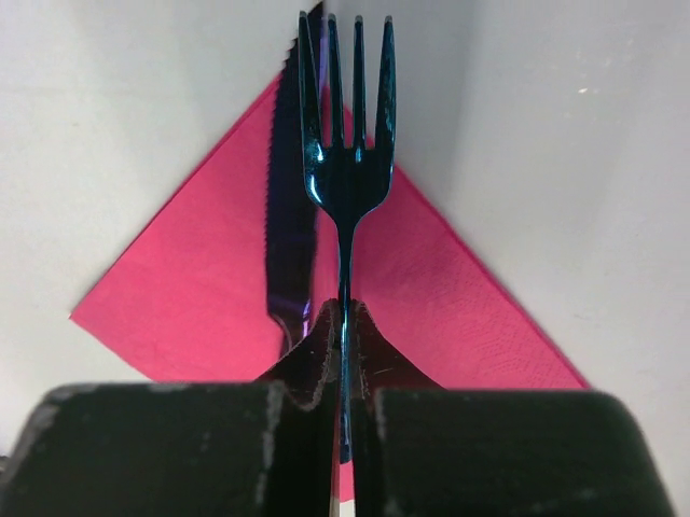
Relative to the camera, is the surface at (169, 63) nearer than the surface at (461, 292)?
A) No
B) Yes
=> B
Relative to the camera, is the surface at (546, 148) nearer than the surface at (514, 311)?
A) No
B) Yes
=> B
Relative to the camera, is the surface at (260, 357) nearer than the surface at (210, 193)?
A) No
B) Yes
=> A
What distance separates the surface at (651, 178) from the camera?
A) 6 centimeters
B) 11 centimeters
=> B
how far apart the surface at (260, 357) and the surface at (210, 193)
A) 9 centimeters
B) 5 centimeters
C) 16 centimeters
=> A
